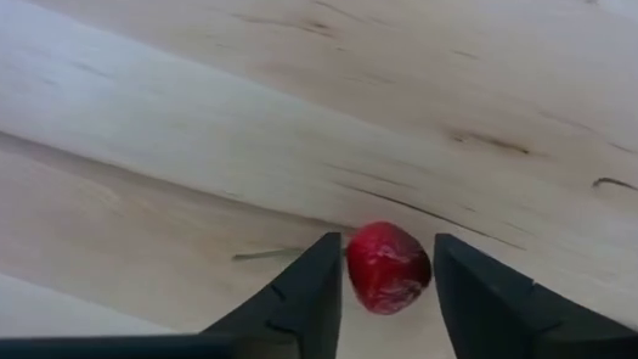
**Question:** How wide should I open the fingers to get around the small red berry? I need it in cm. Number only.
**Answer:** 2.4

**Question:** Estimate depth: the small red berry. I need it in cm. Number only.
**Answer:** 10.2

